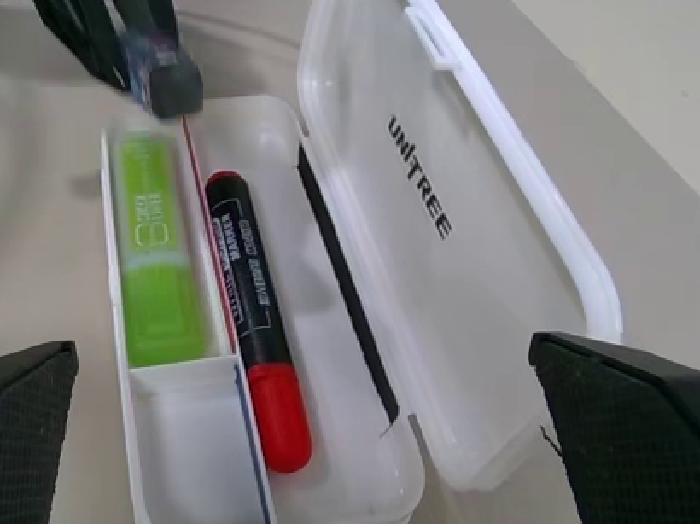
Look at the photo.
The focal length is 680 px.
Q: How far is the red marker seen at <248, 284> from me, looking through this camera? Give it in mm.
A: The camera is 231 mm from the red marker seen at <248, 284>.
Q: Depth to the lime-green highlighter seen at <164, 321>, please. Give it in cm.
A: It's roughly 22 cm from the lens.
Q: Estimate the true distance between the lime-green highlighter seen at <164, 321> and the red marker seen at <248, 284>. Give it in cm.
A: ~3 cm
